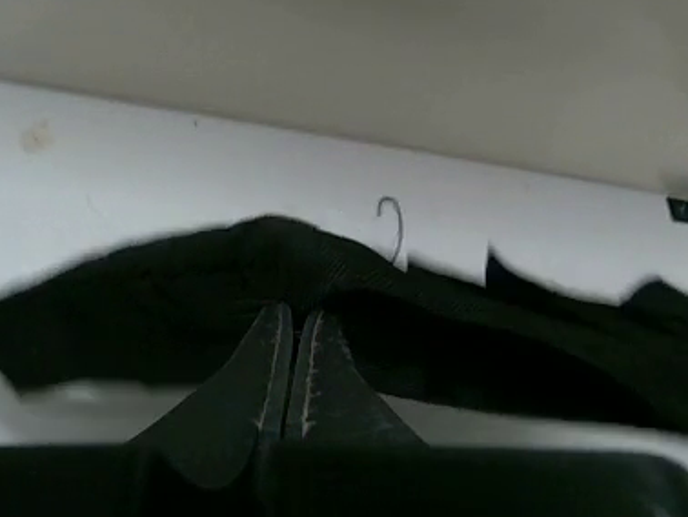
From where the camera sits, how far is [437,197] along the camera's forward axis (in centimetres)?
73.0

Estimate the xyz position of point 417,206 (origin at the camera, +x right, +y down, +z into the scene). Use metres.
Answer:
(0.073, -0.052, 0.716)

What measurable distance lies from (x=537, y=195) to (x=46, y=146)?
1.645ft

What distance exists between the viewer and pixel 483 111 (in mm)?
679

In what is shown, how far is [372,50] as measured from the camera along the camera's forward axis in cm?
59.7

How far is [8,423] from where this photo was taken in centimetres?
50.8

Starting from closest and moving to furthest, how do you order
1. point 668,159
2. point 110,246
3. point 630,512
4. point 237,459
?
point 630,512 → point 237,459 → point 110,246 → point 668,159

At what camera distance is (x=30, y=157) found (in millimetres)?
584

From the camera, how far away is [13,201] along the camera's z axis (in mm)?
566

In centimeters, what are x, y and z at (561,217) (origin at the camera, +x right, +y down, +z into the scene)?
(23.8, -4.5, 78.6)

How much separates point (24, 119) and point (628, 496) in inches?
25.22

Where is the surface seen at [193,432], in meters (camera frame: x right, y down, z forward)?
(-0.018, 0.020, 0.084)

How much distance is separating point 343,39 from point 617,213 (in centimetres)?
41.6

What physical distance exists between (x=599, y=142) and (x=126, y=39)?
47.6 centimetres

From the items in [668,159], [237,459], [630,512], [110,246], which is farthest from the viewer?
[668,159]

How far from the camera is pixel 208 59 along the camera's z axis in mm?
599

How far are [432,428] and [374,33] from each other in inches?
13.02

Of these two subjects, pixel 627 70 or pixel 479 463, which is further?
pixel 627 70

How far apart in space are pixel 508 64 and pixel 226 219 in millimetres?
279

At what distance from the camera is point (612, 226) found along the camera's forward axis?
812 mm

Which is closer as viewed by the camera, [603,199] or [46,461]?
[46,461]

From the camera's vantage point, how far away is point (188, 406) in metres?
0.093
